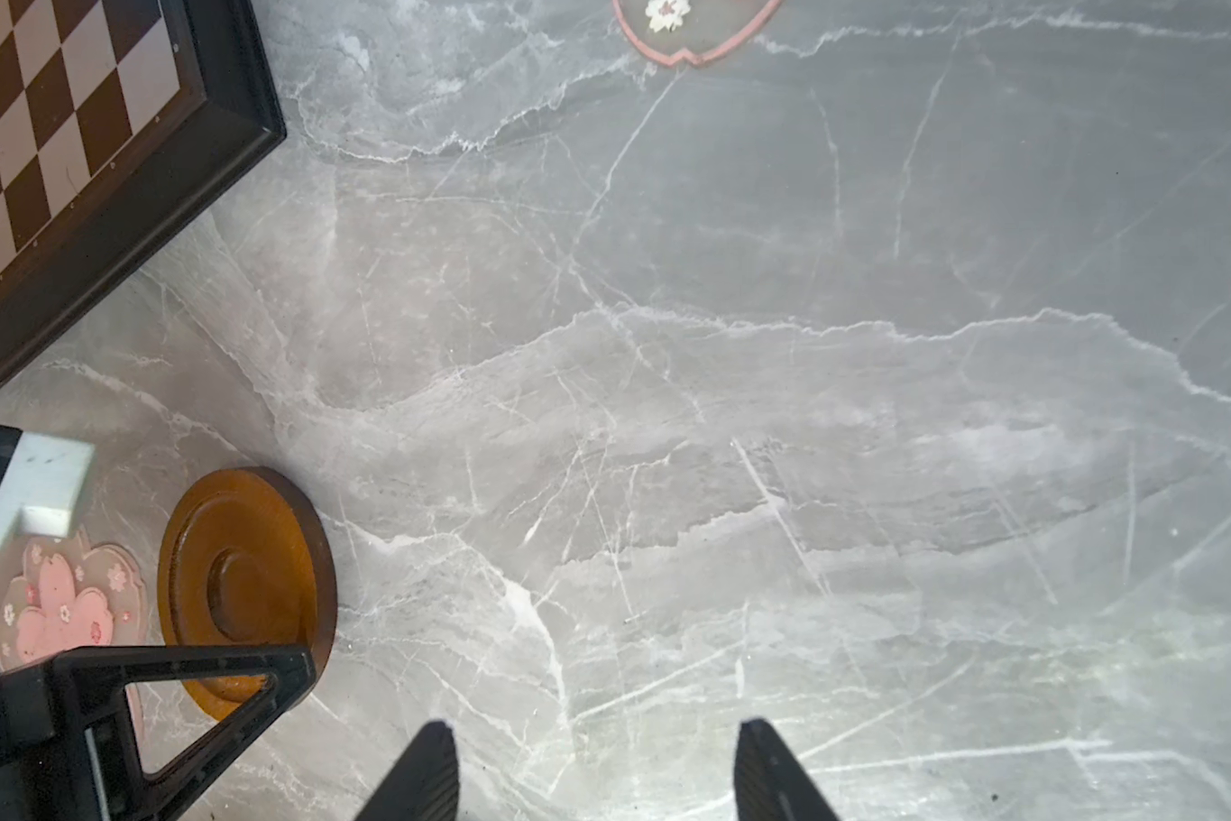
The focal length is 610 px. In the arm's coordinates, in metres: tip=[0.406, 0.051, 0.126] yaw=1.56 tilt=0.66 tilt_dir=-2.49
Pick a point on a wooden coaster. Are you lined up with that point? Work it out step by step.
Wooden coaster: pixel (245, 559)
Going straight down, the gripper lands at: (737, 584)
Gap right in the image ~ -0.224 m
Gap up in the image ~ -0.007 m, after correcting for the viewing angle (in raw pixels, the point is above the landing spot)
Image right, in the arm's axes = (cos(yaw), sin(yaw)) = (cos(1.56), sin(1.56)) = (0.011, 1.000)
Image up, in the arm's axes = (-sin(yaw), cos(yaw)) = (-1.000, 0.011)
Move = gap right * image right + gap up * image up = -0.224 * (0.011, 1.000) + (-0.007) * (-1.000, 0.011) = (0.005, -0.224) m
Target = tip + move = (0.406, 0.051) + (0.005, -0.224) = (0.411, -0.173) m
Distance to move = sqrt(0.005**2 + (-0.224)**2) = 0.224 m
Lined up (within 0.02 m)? 0.224 >= 0.02, so no
